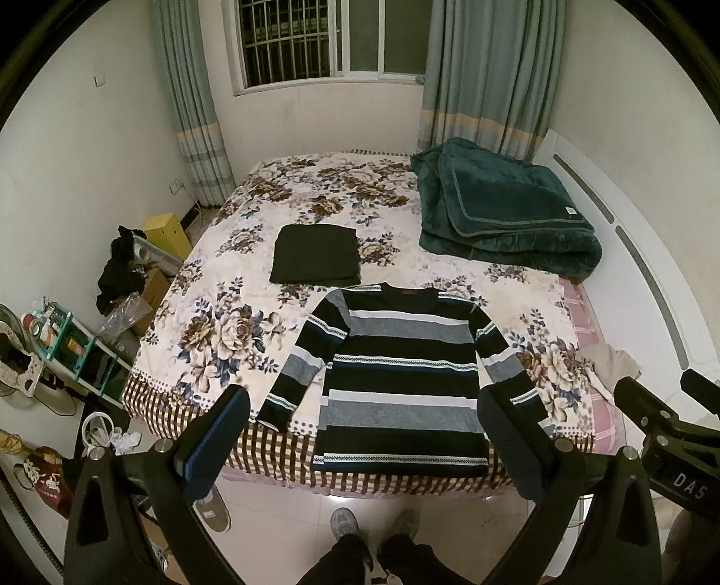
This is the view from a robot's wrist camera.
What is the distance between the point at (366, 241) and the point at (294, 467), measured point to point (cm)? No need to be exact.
Looks like 85 cm.

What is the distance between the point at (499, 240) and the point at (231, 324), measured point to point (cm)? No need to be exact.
Looks like 101 cm.

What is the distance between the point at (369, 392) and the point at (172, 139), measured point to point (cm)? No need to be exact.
Looks like 231 cm.

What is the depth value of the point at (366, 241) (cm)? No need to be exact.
110 cm or so.

